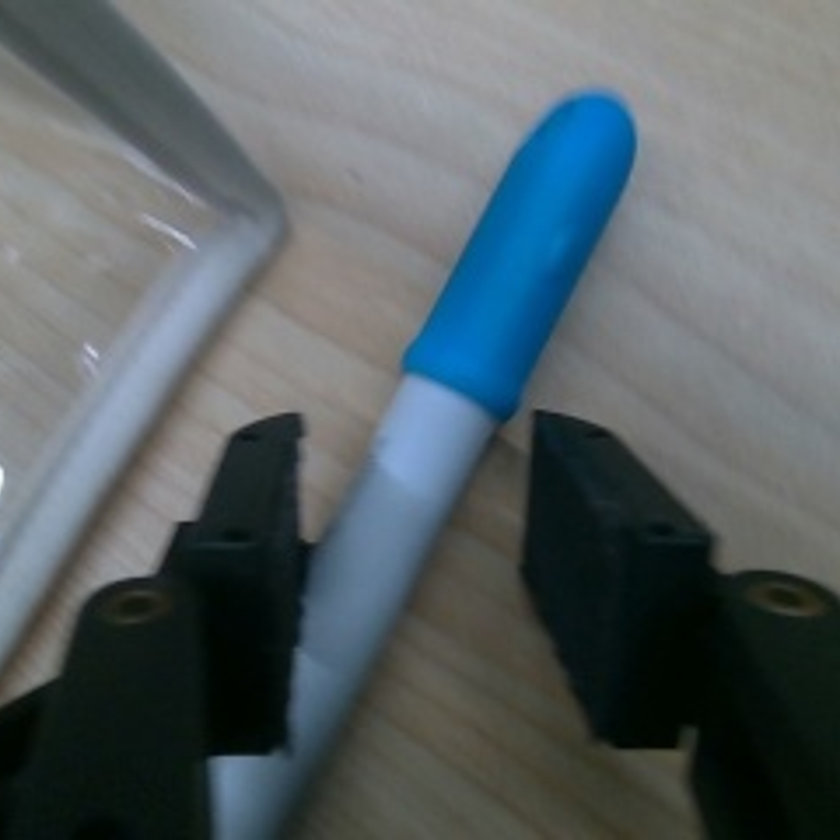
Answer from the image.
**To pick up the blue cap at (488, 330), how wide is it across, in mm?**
Measured across, the blue cap at (488, 330) comes to 16 mm.

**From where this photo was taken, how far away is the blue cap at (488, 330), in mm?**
The depth of the blue cap at (488, 330) is 104 mm.

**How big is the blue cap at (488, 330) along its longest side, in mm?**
The maximum extent of the blue cap at (488, 330) is roughly 48 mm.

